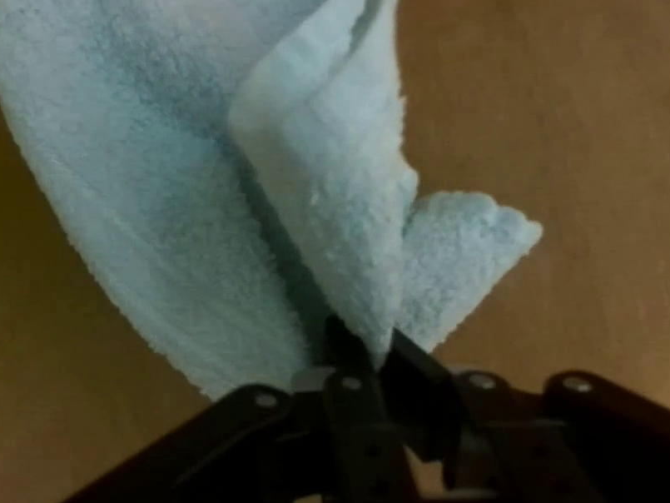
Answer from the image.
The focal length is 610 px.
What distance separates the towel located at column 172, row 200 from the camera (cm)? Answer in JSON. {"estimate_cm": 16.6}
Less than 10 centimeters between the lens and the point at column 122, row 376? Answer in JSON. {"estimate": false}
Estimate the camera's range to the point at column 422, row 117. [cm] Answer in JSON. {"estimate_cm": 20.6}
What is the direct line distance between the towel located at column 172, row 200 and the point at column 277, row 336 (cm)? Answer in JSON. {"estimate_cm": 4.8}
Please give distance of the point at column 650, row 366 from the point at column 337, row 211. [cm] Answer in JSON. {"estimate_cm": 10.9}
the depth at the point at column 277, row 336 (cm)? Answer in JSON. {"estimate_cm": 16.4}
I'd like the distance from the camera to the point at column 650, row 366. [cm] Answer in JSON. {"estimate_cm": 18.9}
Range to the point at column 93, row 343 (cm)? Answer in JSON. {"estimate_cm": 21.2}
